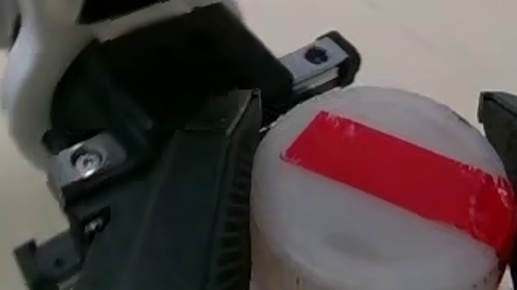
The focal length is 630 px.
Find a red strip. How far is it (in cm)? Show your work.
Location: (376, 164)
Edges: (306, 129), (516, 224)
Size in pixels = sqrt((516 - 306)**2 + (224 - 129)**2) = 230 px
True size ~ 3.1 cm
Distance = focal length * true size / size in pixels = 630 * 3.1 / 230 = 8.5 cm
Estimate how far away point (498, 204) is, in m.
0.081
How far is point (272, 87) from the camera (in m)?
0.152
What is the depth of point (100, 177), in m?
0.129
